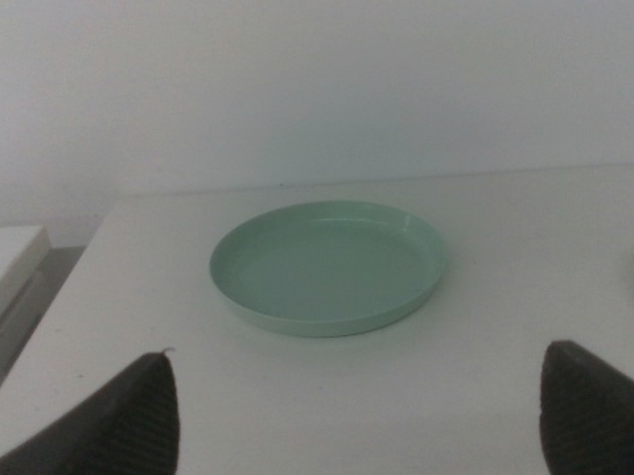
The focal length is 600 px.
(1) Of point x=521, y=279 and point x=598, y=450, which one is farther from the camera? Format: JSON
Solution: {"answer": "point x=521, y=279"}
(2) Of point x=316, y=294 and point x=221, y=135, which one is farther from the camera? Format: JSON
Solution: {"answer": "point x=221, y=135"}
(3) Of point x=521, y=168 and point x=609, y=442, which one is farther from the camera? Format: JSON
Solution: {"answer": "point x=521, y=168"}
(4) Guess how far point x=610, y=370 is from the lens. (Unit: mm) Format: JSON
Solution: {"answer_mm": 102}
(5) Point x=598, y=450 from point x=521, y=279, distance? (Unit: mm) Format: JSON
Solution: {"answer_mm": 375}
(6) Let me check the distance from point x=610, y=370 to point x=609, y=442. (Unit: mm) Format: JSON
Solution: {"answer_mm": 15}
